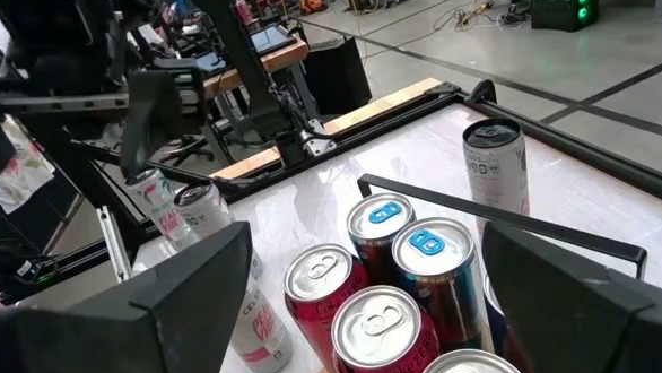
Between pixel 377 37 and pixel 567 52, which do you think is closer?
pixel 567 52

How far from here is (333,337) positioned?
21.9cm

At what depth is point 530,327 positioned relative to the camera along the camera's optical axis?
90mm

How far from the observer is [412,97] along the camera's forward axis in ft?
2.76

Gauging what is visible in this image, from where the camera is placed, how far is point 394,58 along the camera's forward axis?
3799mm

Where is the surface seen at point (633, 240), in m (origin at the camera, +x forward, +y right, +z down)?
(0.384, 0.318, 0.057)

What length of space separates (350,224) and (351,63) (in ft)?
8.36

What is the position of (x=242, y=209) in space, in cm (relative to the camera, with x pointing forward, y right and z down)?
(72.1, -17.2, 4.5)

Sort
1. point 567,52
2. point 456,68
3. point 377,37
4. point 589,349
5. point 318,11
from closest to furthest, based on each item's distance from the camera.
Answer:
point 589,349 → point 567,52 → point 456,68 → point 377,37 → point 318,11

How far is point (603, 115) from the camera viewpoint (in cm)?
191.9

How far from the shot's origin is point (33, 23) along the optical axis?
23.6cm

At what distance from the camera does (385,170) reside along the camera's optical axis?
658 millimetres

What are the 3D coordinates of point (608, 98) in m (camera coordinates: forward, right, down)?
(2.029, 1.552, -0.490)

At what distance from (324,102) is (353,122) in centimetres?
207.7

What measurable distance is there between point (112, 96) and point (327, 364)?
256mm

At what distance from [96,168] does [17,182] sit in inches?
125.09

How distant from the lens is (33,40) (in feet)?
0.80

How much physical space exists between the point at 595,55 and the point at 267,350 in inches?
118.71

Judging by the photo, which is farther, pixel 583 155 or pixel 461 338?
pixel 583 155

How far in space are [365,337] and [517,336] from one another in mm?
127

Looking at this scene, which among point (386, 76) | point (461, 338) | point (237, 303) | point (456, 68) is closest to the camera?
point (237, 303)

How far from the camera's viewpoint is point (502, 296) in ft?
0.33

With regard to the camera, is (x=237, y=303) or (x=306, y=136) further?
(x=306, y=136)
